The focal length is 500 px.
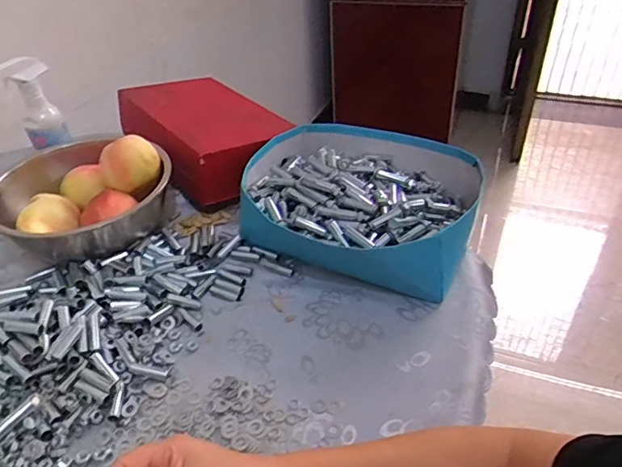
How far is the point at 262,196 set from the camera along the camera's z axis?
0.65m

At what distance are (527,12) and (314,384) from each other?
8.398 ft

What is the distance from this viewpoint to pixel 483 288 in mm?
609

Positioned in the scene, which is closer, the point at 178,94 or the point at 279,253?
the point at 279,253

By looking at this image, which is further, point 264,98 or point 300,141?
point 264,98

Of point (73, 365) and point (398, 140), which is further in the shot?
point (398, 140)

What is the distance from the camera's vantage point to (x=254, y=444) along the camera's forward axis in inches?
18.23

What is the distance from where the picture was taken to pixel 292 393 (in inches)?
19.94

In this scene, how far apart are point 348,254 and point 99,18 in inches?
36.34

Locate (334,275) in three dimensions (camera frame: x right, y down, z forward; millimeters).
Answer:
(30, 53, 629)

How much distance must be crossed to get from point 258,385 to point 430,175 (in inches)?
15.08

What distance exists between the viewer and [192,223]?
2.380 feet

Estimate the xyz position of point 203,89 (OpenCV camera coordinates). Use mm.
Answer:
(-195, -260, 906)

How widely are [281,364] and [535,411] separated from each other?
1027 millimetres

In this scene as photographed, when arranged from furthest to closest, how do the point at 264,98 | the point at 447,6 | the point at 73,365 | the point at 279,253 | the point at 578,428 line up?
the point at 264,98 → the point at 447,6 → the point at 578,428 → the point at 279,253 → the point at 73,365

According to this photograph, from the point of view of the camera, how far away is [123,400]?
50.3cm

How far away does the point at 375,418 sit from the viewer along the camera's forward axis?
18.91 inches

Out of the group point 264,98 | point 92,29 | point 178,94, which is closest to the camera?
point 178,94

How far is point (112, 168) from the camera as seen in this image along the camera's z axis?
68.1 centimetres

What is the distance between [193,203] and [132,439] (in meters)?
0.39

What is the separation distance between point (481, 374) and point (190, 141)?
48.0 cm

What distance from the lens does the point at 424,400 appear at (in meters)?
0.49

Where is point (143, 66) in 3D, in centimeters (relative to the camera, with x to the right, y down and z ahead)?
(-42.5, -42.3, 127.3)
